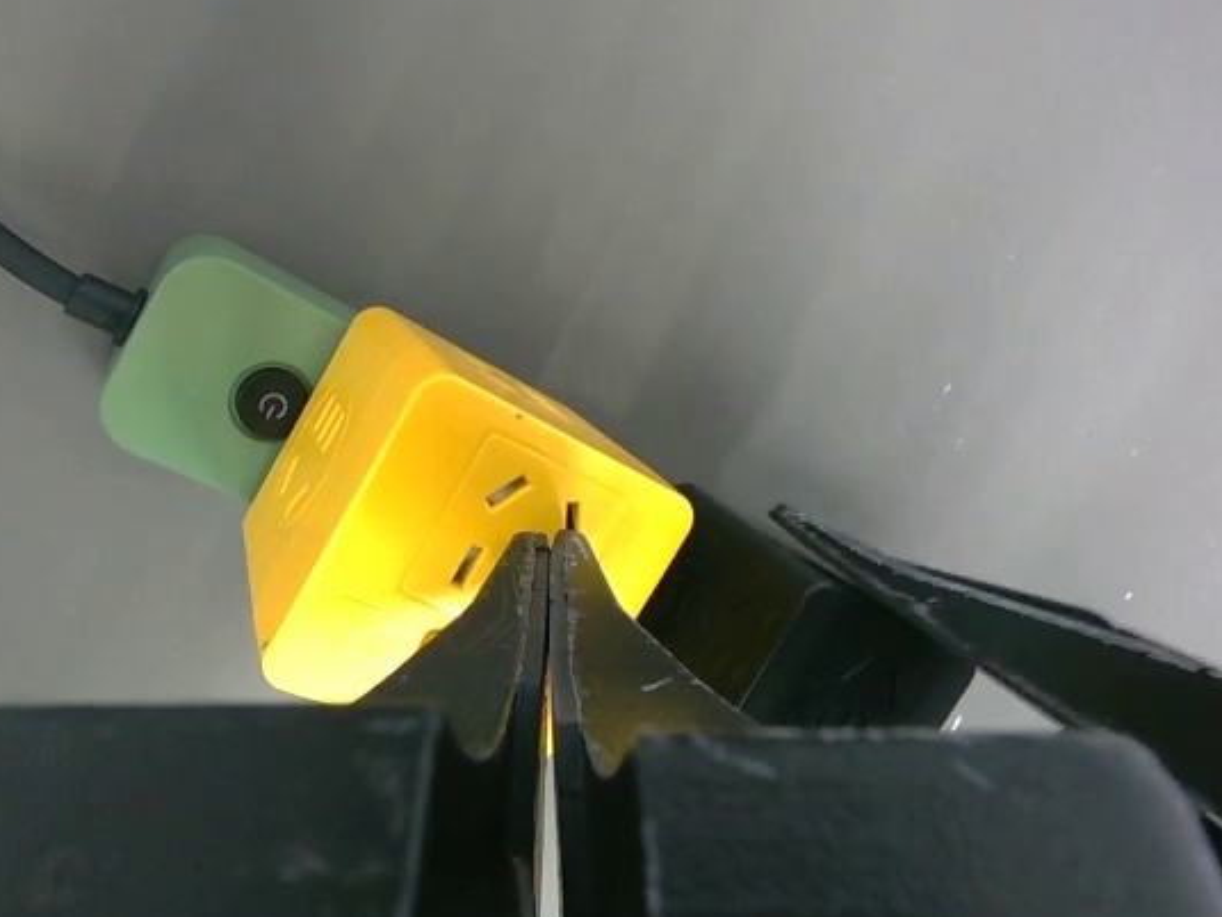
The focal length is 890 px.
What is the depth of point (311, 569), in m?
0.141
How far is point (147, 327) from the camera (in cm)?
18.2
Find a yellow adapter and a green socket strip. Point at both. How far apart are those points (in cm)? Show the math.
Yellow adapter: pixel (422, 455), depth ~ 14.0 cm
Green socket strip: pixel (229, 318), depth ~ 18.6 cm
Difference in the image plane ~ 5.4 cm
Depth difference = 18.6 - 14.0 = 4.6 cm
Straight-line distance = sqrt(difference in the image plane**2 + depth difference**2) = sqrt(5.4**2 + 4.6**2) = 7.1 cm
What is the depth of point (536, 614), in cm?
10.6
